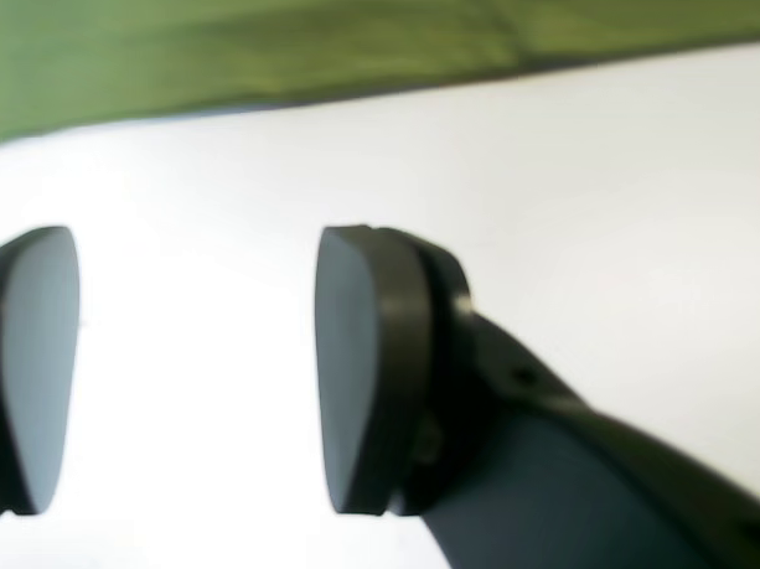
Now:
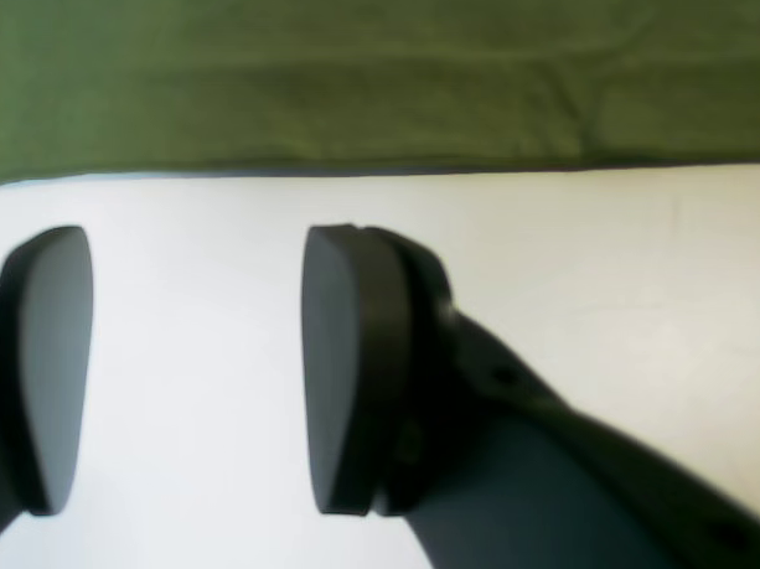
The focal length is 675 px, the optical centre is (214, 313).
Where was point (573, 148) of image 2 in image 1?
[506, 58]
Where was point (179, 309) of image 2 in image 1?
[166, 235]
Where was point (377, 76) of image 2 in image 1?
[328, 14]
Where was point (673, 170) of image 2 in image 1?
[599, 68]
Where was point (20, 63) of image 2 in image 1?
[10, 38]
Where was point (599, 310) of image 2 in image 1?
[538, 197]
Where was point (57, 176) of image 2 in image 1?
[50, 132]
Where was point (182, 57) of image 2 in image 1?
[154, 17]
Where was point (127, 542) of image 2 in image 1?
[134, 436]
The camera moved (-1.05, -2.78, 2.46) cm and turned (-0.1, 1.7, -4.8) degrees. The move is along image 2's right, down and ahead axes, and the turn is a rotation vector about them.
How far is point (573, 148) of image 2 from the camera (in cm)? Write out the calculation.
Same point in image 1: (506, 58)
Lens distortion: small
Without the rotation = (506, 58) rotated by (0.1, -1.7, 4.8) degrees = (503, 84)
Disparity in x = 503 - 573 = -70 px
Pixels from centre = 503 - 214 = 289 px
Depth = (focal length · move right - pixels from centre · move ahead) / disparity = (675 · (-1.05) - 289 · 2.46) / (-70) = (-708.75 - 710.94) / (-70) = -1419.69 / (-70) = 20.3 cm
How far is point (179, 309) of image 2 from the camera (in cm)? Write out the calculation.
Same point in image 1: (166, 235)
Lens distortion: small
Without the rotation = (166, 235) rotated by (0.1, -1.7, 4.8) degrees = (153, 229)
Disparity in y = 229 - 309 = -80 px
Pixels from centre = 229 - 313 = -84 px
Depth = (focal length · move down - pixels from centre · move ahead) / disparity = (675 · (-2.78) - (-84) · 2.46) / (-80) = (-1876.5 - (-206.64)) / (-80) = -1669.86 / (-80) = 20.9 cm
